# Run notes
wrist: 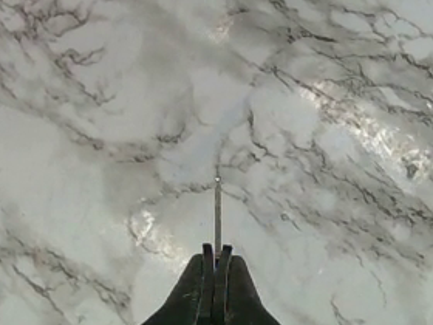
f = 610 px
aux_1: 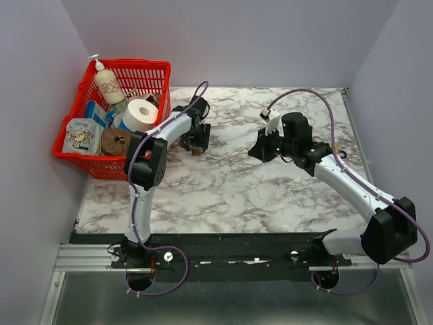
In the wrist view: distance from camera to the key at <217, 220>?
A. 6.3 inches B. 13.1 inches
B.
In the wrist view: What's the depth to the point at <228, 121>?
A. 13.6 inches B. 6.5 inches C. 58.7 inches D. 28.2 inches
A.
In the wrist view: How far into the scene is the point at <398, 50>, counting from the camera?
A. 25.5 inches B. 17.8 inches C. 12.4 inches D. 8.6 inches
C.
